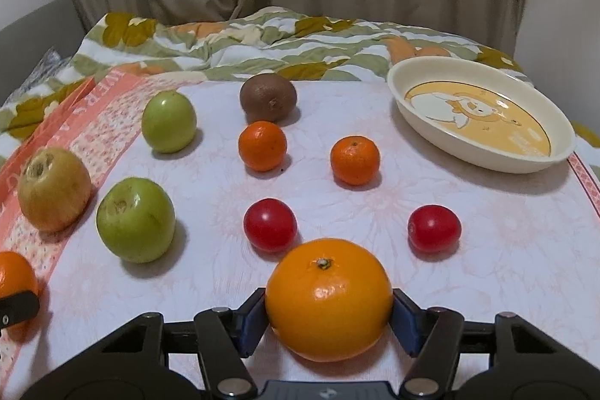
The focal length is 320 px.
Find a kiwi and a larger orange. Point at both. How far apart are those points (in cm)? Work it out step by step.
Kiwi: pixel (266, 95), depth ≈ 26.3 cm
Larger orange: pixel (327, 294), depth ≈ 11.3 cm
Gap across the image ≈ 14.5 cm
Depth gap = 26.3 - 11.3 = 15.0 cm
Distance = sqrt(gap across the image^2 + depth gap^2) = sqrt(14.5^2 + 15.0^2) = 20.9 cm
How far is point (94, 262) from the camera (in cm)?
18.5
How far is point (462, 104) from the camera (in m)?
0.31
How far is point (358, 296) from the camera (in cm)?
11.5
